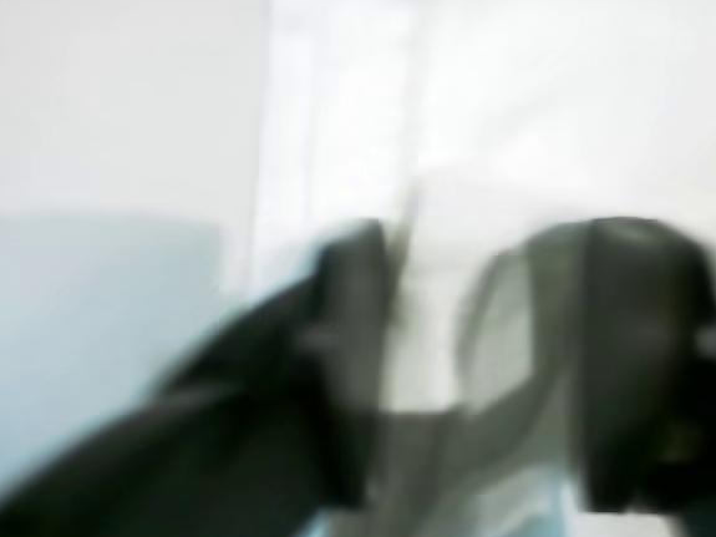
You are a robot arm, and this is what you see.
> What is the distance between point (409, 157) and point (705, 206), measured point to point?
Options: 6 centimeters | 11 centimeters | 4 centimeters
6 centimeters
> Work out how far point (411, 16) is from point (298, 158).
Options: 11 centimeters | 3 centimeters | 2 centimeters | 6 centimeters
3 centimeters
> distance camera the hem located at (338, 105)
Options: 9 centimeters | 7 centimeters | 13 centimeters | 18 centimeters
13 centimeters
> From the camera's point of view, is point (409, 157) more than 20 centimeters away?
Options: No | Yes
No
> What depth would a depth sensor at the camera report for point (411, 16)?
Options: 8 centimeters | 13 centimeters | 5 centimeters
13 centimeters
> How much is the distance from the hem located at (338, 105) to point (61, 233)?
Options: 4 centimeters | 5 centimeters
5 centimeters
